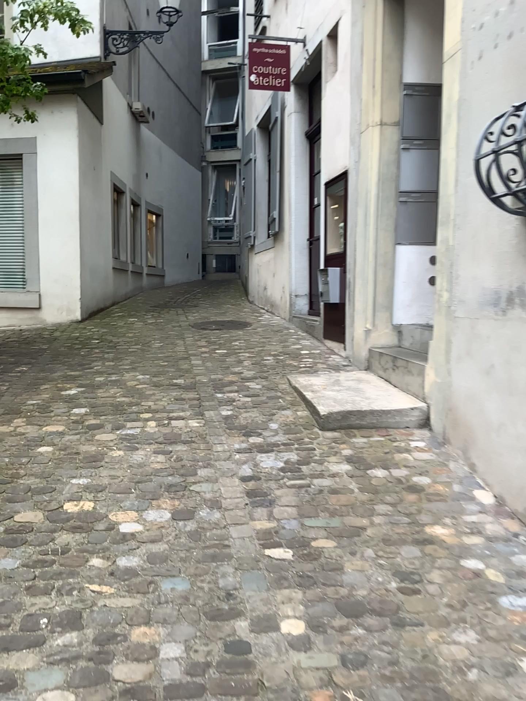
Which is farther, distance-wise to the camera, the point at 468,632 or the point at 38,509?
the point at 38,509

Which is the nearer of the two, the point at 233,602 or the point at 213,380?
the point at 233,602

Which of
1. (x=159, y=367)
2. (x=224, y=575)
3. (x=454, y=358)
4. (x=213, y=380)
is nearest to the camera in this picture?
(x=224, y=575)

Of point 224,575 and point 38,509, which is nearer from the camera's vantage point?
point 224,575

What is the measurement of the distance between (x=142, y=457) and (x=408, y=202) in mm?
2936

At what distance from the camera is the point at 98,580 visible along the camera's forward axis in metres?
2.04

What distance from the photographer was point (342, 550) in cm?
228

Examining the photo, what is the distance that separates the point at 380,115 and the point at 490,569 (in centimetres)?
344

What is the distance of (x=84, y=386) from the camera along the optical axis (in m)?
4.18

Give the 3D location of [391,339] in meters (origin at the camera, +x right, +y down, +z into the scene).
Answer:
(1.02, -0.03, 4.59)

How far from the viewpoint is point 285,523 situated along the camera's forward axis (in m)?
2.45

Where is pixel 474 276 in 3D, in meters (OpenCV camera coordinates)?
(1.06, -0.33, 2.92)

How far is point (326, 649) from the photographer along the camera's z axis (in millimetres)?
1775

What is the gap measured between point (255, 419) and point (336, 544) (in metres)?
1.34

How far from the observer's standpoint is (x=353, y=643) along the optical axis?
1803mm

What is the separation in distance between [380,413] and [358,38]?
2874 millimetres

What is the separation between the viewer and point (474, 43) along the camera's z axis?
2902 millimetres

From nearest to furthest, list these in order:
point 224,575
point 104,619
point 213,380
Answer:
point 104,619
point 224,575
point 213,380

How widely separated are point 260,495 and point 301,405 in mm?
1210

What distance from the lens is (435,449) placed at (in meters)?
3.17

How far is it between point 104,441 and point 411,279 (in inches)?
107

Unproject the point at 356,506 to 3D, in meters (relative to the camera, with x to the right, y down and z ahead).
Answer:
(0.42, 0.73, 2.59)

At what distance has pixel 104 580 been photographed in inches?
80.4
